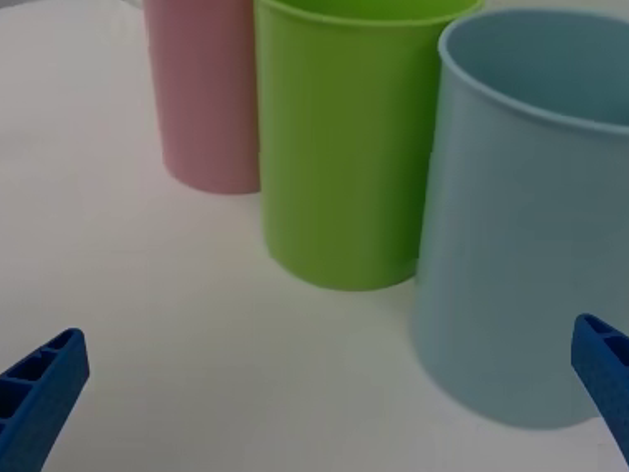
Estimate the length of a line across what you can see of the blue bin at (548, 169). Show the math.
Actual size ~ 26.0 cm
Edges: (551, 425), (591, 13)
Size in the image = sqrt((591 - 551)**2 + (425 - 13)**2) = 414 px
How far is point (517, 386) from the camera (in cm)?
39.1
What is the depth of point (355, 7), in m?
0.531
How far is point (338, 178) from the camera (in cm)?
45.0
